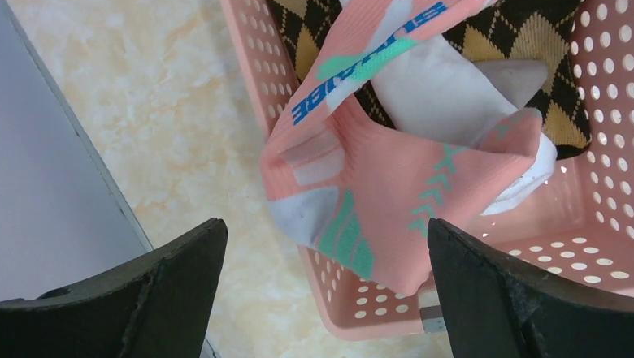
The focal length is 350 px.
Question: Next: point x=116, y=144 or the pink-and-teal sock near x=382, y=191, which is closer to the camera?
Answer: pink-and-teal sock near x=382, y=191

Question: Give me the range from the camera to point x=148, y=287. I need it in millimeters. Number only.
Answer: 85

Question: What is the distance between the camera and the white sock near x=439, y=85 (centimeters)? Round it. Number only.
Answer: 21

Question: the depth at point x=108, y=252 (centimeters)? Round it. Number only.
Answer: 36

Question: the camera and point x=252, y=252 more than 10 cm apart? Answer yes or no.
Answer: Yes

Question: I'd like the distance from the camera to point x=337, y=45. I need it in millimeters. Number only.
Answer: 187

